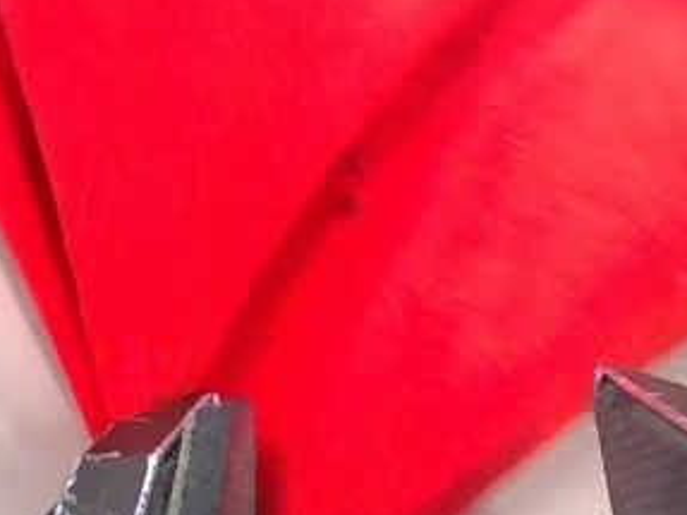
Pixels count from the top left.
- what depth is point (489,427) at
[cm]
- 9.9 centimetres
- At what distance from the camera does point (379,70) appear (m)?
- 0.118 metres
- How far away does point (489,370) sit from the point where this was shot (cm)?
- 10.3 centimetres
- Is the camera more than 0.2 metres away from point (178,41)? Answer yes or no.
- no
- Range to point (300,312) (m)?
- 0.106 metres
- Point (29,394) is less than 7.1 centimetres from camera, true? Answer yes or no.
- no
